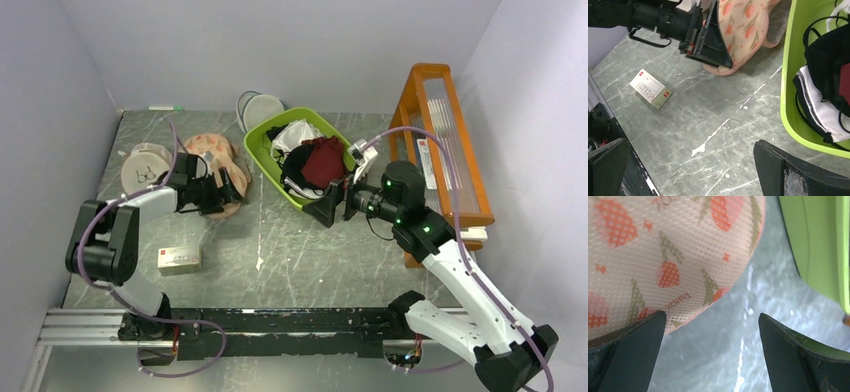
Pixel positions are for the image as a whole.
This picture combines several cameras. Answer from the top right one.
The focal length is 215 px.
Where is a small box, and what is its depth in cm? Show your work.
Position in the image: (651, 89)
Edges: (643, 97), (657, 80)
Size in pixels = sqrt((657 - 643)**2 + (97 - 80)**2) = 22 px
Physical size ~ 5.5 cm
Depth = focal length * physical size / size in pixels = 215 * 5.5 / 22 = 53.8 cm
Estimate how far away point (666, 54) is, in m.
0.603
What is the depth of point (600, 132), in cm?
54.2
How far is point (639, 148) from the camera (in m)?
0.521
